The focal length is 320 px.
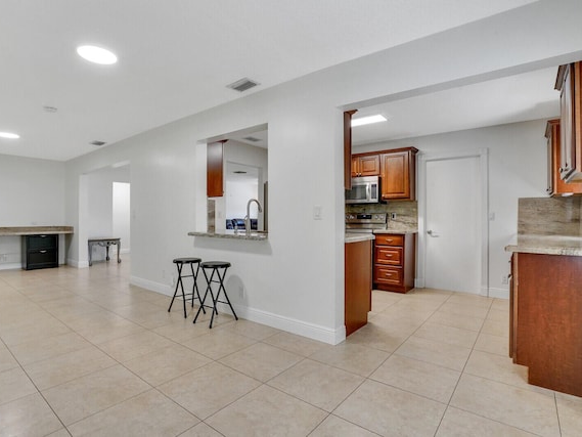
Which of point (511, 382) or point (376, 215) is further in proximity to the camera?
point (376, 215)

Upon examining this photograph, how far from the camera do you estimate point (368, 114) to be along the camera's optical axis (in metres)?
3.86

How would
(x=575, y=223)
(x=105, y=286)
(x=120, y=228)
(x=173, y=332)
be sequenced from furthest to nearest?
1. (x=120, y=228)
2. (x=105, y=286)
3. (x=575, y=223)
4. (x=173, y=332)

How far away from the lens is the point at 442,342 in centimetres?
288

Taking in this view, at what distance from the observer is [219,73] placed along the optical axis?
112 inches

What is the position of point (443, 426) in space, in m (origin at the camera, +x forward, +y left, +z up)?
(1.72, -0.79, -1.08)

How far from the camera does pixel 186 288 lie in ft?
13.3

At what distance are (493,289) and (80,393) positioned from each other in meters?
4.78

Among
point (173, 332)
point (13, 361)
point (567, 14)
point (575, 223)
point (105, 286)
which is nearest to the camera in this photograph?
point (567, 14)

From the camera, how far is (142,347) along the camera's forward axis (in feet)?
8.67

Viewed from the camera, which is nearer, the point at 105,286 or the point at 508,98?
the point at 508,98

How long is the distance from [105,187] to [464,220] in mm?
7724

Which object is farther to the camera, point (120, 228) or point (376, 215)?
point (120, 228)

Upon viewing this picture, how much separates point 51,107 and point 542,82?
5.14 metres

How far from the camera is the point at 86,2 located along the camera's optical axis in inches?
73.5

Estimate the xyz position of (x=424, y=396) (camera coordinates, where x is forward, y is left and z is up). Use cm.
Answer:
(200, -81, -108)

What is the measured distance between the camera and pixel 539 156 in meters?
4.19

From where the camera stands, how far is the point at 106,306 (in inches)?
150

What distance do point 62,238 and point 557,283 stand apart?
864 cm

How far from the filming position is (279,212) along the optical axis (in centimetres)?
312

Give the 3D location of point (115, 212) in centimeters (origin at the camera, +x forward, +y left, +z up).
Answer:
(923, 512, 18)

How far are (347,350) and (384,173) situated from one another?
123 inches

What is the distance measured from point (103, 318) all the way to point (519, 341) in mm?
3678
